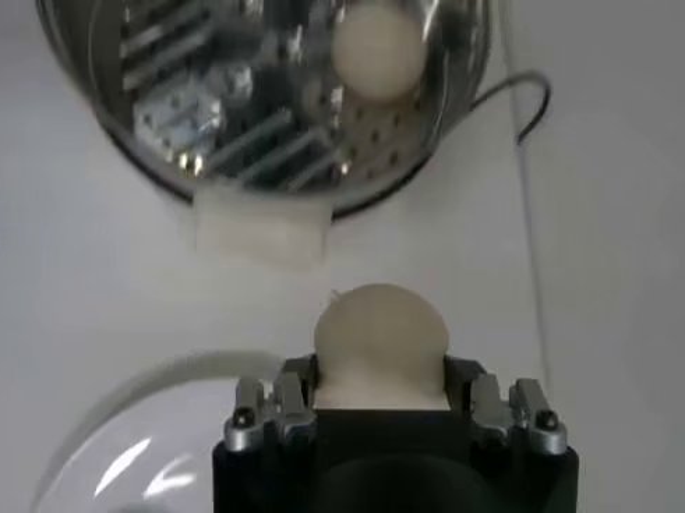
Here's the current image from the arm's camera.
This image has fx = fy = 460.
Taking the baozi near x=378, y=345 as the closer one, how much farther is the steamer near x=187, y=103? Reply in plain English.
13.9 cm, approximately.
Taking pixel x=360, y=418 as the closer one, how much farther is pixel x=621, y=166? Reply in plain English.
42.4 cm, approximately.
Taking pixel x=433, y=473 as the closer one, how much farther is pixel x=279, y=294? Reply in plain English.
35.0 cm, approximately.
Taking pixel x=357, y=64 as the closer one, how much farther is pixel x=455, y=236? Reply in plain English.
18.0 cm, approximately.
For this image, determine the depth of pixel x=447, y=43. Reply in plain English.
Looks like 34.6 cm.
